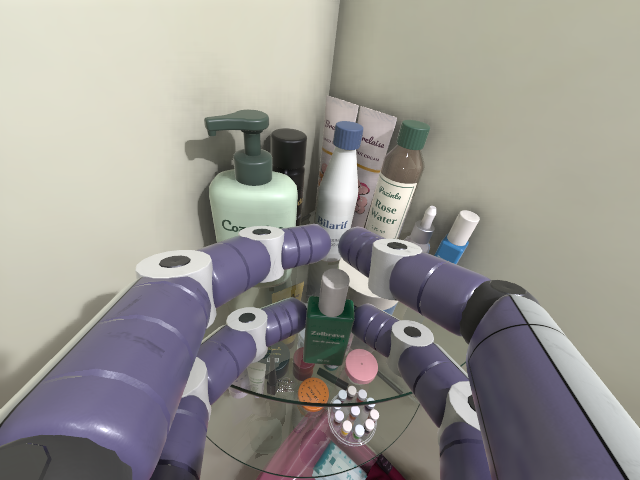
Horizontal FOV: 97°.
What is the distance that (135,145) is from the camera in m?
0.18

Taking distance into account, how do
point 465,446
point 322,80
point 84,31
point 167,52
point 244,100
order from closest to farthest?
point 465,446 < point 84,31 < point 167,52 < point 244,100 < point 322,80

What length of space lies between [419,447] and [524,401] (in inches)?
22.83

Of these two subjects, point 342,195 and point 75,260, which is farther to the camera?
point 342,195

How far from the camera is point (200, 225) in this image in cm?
25.6

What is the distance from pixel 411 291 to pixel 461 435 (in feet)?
0.20

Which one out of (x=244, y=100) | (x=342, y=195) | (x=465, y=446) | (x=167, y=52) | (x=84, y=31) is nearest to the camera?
(x=465, y=446)

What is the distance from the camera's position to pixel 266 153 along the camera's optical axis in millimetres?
217

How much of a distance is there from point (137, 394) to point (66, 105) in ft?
0.55

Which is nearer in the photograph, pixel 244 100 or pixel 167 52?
pixel 167 52

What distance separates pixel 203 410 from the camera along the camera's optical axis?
126mm

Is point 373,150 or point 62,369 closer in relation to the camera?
point 62,369

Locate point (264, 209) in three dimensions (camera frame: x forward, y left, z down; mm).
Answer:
(221, 43, -24)

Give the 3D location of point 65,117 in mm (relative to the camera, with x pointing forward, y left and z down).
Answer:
(151, 136, -65)

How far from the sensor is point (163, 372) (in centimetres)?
7.0

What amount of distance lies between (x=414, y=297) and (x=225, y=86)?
0.656 ft

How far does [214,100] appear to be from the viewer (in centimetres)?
21.0

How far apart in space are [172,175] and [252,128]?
2.92 inches

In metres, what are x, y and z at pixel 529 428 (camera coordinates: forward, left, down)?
(0.058, -0.043, 0.039)

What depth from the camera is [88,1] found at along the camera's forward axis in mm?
137

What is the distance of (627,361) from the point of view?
0.788ft

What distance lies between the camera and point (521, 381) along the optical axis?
0.221ft

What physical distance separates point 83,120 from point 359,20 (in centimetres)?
23.4
